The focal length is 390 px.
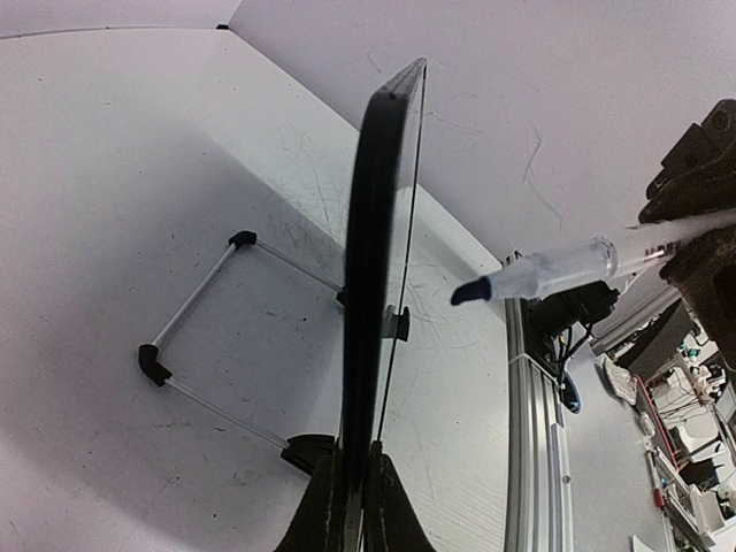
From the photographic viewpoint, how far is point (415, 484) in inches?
10.27

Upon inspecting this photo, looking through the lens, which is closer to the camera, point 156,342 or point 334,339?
point 156,342

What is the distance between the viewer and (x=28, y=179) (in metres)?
0.206

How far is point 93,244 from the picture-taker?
0.719 ft

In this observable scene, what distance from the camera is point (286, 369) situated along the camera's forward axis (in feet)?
0.859

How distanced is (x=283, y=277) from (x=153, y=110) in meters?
0.229

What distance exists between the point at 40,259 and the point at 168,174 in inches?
5.68

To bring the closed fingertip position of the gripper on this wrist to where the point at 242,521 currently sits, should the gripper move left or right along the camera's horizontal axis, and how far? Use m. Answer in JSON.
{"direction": "left", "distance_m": 0.062}

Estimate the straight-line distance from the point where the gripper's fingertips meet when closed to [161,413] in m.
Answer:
0.145

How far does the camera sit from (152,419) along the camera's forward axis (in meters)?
0.180

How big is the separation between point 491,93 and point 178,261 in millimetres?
589

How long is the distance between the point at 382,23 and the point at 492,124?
0.884 ft

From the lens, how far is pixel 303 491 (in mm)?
208

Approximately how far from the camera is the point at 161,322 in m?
0.222

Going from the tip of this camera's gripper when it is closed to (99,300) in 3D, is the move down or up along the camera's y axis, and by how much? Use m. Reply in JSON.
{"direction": "up", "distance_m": 0.033}

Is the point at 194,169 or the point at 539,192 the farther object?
the point at 539,192

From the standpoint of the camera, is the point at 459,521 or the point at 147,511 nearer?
the point at 147,511

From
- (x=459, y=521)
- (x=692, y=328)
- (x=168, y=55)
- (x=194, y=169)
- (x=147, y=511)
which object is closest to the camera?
(x=147, y=511)

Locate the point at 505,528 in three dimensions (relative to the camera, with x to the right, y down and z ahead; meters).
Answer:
(0.133, 0.233, 0.282)

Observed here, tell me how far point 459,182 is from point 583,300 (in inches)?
12.47

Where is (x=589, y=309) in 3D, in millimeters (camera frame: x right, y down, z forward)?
(333, 59, 495)

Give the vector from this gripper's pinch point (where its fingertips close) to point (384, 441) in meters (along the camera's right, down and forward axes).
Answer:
(0.019, 0.076, 0.179)

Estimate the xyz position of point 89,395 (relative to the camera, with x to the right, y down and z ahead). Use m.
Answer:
(-0.141, 0.066, 0.164)

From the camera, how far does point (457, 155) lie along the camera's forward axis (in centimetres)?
67.7

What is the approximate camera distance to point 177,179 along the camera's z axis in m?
0.309

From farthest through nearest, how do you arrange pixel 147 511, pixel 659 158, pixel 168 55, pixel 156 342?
1. pixel 659 158
2. pixel 168 55
3. pixel 156 342
4. pixel 147 511

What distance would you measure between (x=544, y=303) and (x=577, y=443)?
22.2 cm
